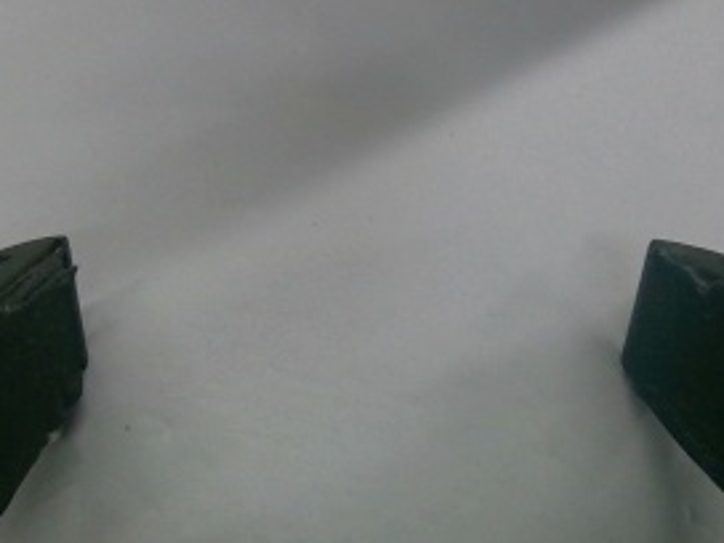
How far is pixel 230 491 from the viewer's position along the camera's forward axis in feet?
0.29

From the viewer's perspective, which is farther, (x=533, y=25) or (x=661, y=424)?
(x=533, y=25)

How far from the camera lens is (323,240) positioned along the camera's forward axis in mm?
106

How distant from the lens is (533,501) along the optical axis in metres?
0.10

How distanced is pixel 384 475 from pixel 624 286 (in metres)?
0.06

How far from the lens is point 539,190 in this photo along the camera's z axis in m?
0.11

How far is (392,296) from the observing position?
0.342ft

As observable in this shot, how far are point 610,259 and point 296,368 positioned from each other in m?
0.06

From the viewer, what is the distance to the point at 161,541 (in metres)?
0.09

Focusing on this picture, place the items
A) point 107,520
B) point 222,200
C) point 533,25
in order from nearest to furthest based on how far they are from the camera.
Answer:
point 107,520
point 222,200
point 533,25

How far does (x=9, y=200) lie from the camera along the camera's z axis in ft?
0.34

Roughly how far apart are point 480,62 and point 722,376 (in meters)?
0.08

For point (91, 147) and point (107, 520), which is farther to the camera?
point (91, 147)

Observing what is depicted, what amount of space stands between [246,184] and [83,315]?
0.124 ft

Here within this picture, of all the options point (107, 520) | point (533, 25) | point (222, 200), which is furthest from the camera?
point (533, 25)

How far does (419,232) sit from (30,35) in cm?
9.4

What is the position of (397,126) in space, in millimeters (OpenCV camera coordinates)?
(7, -29, 117)

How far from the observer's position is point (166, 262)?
0.10m

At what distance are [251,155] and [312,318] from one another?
35mm

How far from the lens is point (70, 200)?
105mm

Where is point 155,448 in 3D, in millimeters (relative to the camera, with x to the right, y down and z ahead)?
(-34, 29, 91)

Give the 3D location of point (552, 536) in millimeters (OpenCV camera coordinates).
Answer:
(30, 42, 93)
